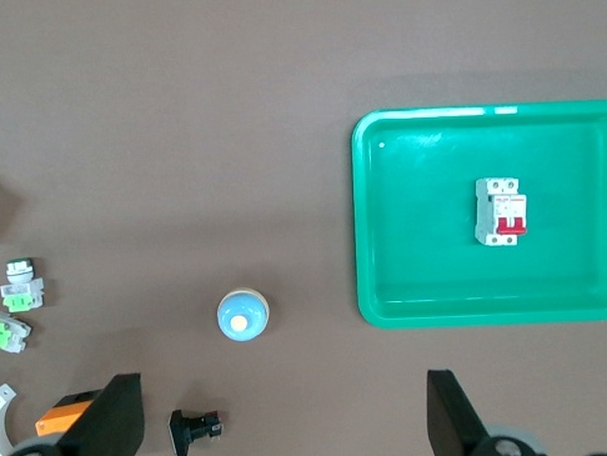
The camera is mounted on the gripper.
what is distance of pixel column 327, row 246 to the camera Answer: Around 0.609m.
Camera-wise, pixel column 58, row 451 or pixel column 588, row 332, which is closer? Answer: Pixel column 58, row 451 sits closer.
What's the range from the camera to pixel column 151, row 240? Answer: Roughly 0.618m from the viewpoint.
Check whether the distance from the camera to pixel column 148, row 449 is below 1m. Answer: Yes.
